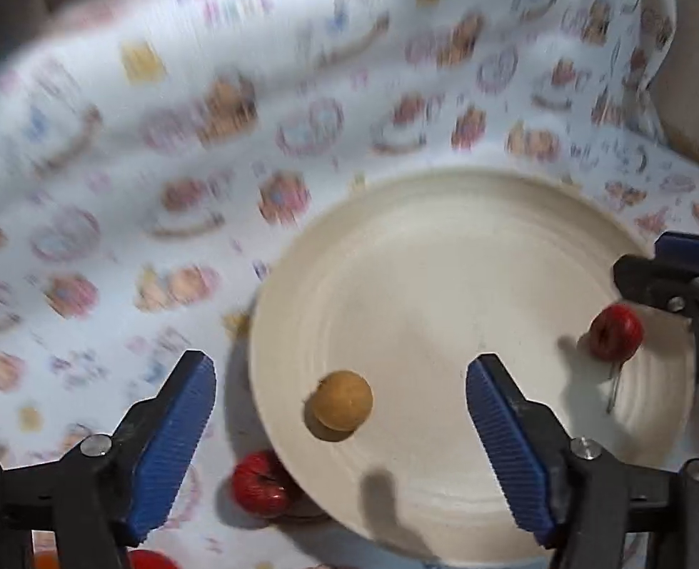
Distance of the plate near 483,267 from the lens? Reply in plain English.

22 centimetres or so.

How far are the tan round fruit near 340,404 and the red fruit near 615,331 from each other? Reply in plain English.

About 12 centimetres, straight-line.

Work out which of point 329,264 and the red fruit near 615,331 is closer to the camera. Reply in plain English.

Should be the red fruit near 615,331.

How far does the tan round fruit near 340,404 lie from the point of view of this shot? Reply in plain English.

Roughly 16 centimetres.

